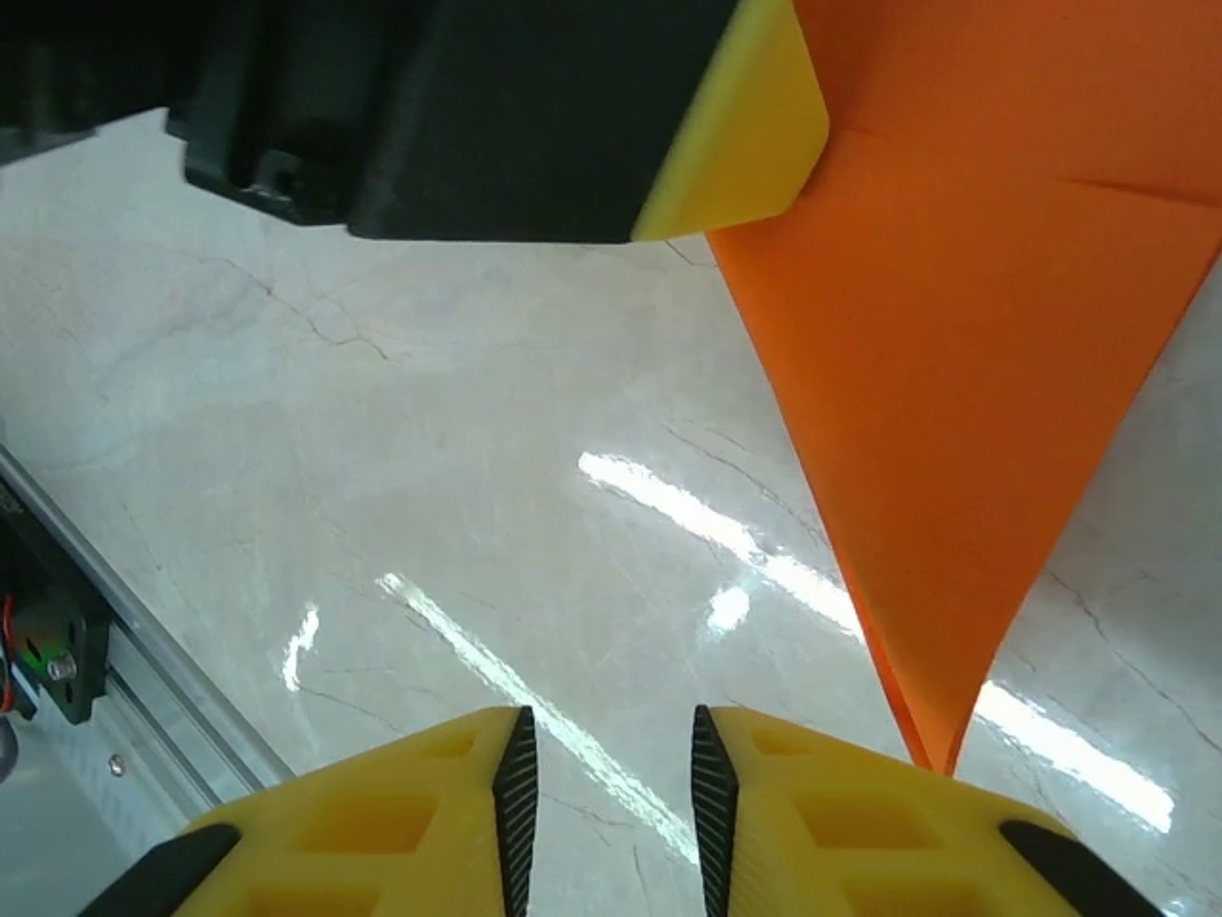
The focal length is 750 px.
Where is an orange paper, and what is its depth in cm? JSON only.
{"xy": [995, 249], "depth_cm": 11.0}
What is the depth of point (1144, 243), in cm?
10.0
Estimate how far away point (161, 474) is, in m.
0.269
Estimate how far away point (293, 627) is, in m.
0.236
